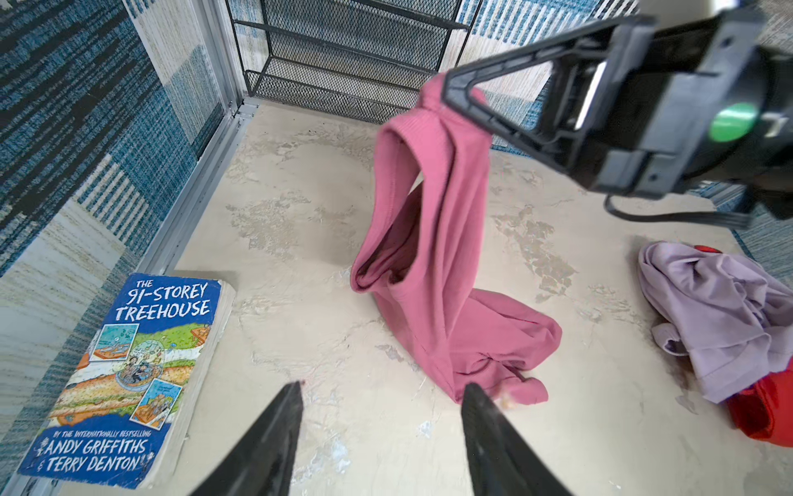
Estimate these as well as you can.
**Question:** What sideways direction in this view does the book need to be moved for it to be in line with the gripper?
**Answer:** right

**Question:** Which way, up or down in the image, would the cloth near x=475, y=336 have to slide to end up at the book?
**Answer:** down

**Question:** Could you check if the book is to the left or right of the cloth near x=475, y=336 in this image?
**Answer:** left

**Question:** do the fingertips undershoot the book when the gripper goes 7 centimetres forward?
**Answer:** yes

